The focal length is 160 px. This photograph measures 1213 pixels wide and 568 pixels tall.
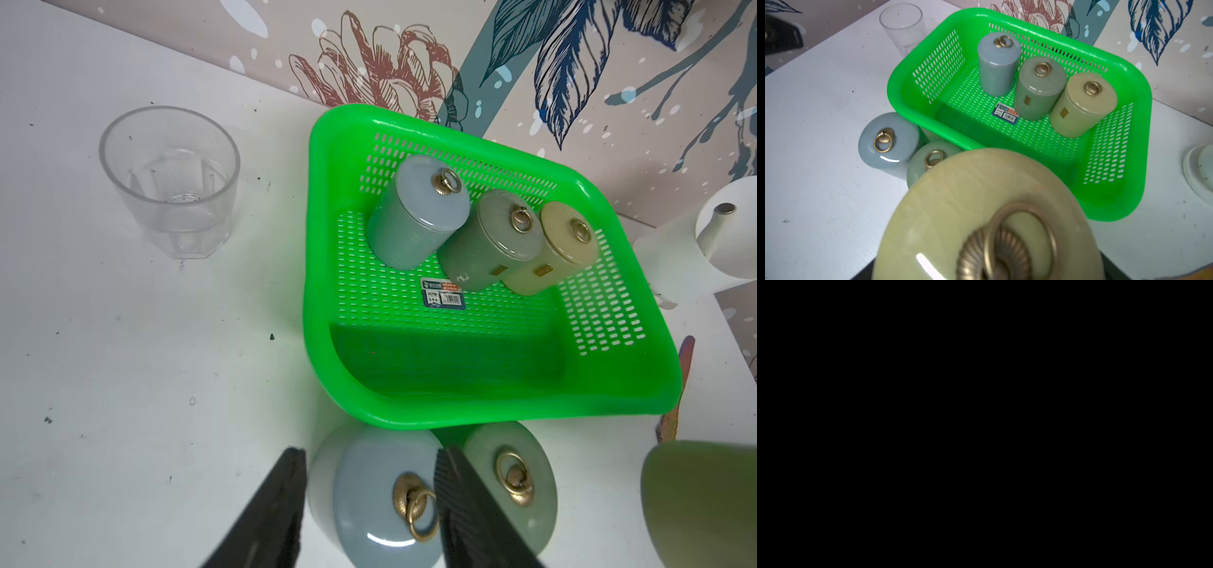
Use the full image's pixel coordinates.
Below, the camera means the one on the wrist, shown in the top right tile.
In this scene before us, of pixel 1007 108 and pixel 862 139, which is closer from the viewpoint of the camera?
pixel 862 139

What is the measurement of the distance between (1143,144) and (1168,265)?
190 mm

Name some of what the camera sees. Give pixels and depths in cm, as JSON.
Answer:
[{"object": "green basket", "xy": [900, 79], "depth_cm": 23.6}]

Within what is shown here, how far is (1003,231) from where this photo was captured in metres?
0.050

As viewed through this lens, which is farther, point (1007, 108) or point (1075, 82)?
point (1007, 108)

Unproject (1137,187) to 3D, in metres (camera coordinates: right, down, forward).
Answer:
(0.180, 0.055, 0.190)

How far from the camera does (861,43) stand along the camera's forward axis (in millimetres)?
404

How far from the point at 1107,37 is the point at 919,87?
436 millimetres

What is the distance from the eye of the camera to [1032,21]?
1.402 feet

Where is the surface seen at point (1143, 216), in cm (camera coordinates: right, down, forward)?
(26.6, 12.6, 27.0)

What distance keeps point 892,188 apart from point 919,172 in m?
0.120

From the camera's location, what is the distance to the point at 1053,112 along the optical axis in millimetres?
301

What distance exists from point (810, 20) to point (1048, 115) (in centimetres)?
64.2

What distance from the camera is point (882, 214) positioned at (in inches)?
9.97

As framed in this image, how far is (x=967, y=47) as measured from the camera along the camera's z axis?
35.3cm

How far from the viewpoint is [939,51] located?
289 mm

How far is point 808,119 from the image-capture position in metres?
0.313

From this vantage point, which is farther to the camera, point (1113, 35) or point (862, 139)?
point (1113, 35)
